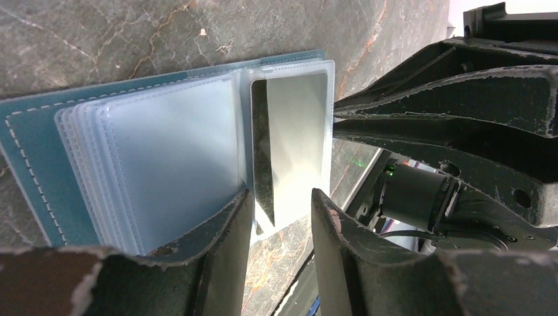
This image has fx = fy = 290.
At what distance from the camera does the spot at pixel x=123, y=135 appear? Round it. 9cm
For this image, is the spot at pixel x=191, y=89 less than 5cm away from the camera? nope
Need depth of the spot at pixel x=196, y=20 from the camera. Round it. 11cm
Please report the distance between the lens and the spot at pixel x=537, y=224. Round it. 11cm
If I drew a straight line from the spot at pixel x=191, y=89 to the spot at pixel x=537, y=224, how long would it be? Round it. 14cm
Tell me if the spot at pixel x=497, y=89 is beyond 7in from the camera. nope
